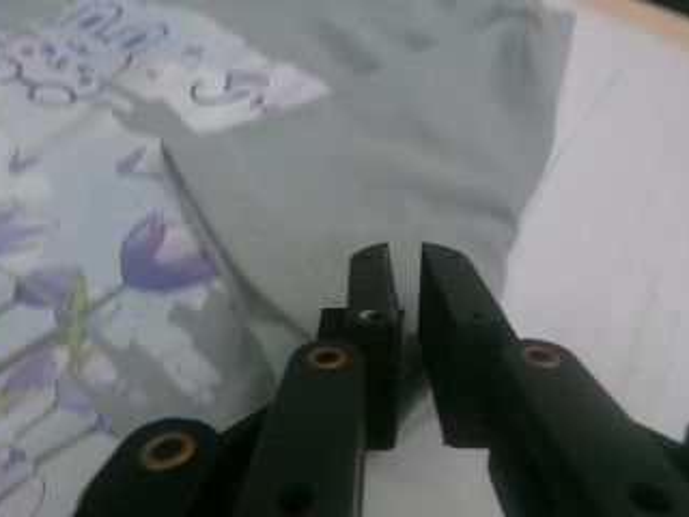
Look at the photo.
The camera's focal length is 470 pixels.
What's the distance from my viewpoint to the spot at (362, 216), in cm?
16.0 cm.
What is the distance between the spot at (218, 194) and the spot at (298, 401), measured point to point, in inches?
4.6 in.
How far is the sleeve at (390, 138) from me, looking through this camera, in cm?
18.9 cm.
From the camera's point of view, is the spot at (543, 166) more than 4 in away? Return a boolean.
True
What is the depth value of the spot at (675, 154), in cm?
20.0 cm.
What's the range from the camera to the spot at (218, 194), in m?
0.165 m.
